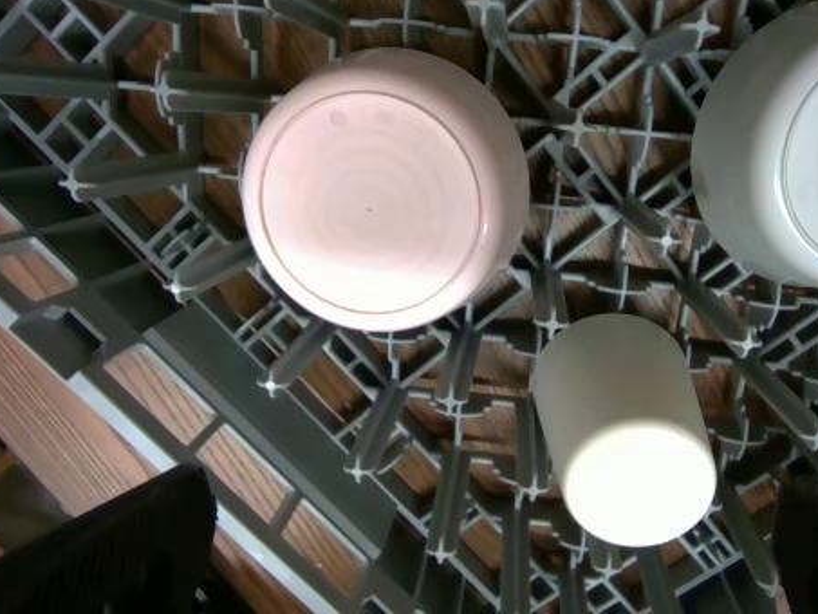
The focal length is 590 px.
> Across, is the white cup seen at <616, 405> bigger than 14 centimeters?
no
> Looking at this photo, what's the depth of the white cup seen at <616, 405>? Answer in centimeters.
21.6 centimeters
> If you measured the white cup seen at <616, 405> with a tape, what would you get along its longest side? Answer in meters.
0.098 meters
